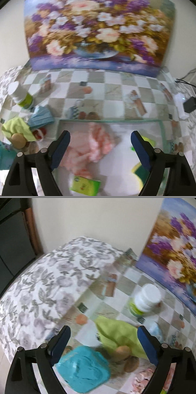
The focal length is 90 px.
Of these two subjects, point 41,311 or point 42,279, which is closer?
point 41,311

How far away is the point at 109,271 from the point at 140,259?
0.147m

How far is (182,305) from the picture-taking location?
276 mm

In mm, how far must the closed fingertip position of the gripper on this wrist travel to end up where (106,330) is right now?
71

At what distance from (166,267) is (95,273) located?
27.9 centimetres

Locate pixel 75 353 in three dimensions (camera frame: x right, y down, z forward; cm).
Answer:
(-3.9, 9.3, 12.7)

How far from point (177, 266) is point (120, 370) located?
39.5 cm

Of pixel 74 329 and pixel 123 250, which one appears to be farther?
pixel 123 250

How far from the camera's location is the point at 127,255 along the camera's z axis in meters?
0.370

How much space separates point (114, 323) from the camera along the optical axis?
0.668 ft

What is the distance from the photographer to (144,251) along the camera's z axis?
0.967 ft

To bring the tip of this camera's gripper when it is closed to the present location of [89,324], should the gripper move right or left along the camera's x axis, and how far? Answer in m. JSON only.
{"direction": "left", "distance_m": 0.030}

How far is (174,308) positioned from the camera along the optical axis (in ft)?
0.876

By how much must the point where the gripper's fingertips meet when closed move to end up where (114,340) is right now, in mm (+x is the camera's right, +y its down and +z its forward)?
(29, 55, 56)

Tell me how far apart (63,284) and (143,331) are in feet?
0.911

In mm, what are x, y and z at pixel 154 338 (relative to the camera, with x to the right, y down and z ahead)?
(57, 43, 73)

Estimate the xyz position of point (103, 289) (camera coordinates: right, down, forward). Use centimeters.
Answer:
(1.7, -2.0, 28.5)

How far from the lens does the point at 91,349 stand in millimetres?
138

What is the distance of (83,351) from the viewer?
12.9cm

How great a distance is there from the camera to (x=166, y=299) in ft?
0.937

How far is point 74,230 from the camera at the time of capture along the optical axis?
0.514 metres

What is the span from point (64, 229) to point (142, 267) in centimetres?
65.0

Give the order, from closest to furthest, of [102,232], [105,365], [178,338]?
[105,365] → [178,338] → [102,232]

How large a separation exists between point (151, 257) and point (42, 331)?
44.8 cm

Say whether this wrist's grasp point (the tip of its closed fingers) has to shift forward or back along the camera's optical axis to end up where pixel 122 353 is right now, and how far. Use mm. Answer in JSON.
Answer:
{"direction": "forward", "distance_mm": 42}

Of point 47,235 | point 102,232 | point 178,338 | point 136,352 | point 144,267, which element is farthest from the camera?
point 47,235

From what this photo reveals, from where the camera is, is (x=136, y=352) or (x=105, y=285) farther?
(x=105, y=285)
